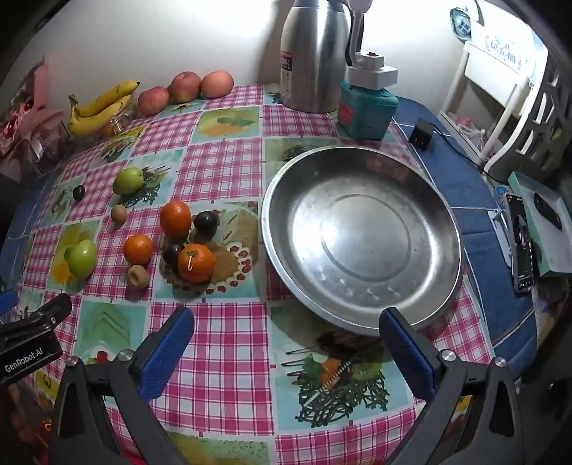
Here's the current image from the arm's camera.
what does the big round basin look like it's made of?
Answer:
shiny silver metal
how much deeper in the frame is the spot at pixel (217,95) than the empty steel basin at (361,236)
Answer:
Approximately 148 millimeters
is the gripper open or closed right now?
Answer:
the gripper is open, with its two fingers spread wide apart.
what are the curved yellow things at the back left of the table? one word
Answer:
bananas
